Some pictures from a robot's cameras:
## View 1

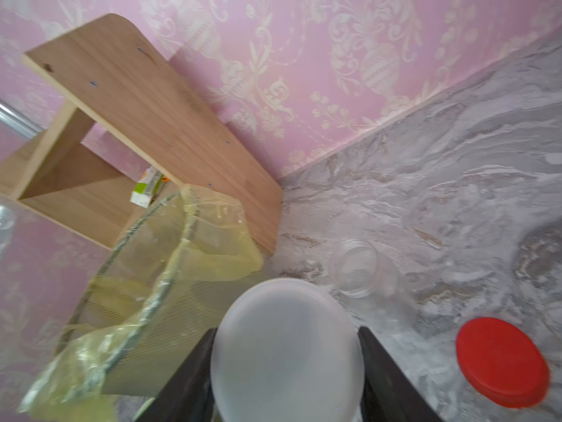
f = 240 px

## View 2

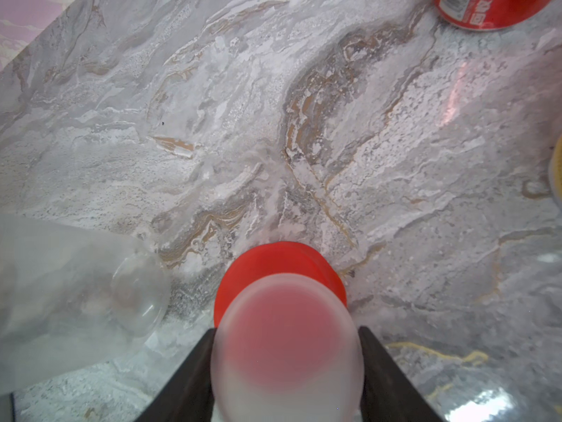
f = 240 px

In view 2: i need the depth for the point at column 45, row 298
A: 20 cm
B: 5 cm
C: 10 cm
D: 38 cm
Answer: C: 10 cm
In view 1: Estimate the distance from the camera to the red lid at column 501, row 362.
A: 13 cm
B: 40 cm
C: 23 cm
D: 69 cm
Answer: C: 23 cm
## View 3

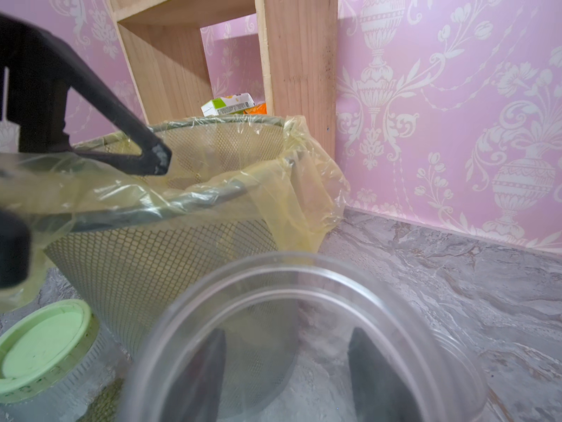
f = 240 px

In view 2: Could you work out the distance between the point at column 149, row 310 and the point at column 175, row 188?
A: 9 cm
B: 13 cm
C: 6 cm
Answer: A: 9 cm
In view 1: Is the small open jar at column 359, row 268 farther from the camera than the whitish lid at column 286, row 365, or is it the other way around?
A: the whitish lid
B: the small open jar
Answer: B: the small open jar
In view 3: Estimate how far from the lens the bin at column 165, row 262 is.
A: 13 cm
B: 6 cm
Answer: A: 13 cm
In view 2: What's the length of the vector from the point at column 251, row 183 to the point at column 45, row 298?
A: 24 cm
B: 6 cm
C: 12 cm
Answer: C: 12 cm
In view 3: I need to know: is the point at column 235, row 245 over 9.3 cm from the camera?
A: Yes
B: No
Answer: A: Yes
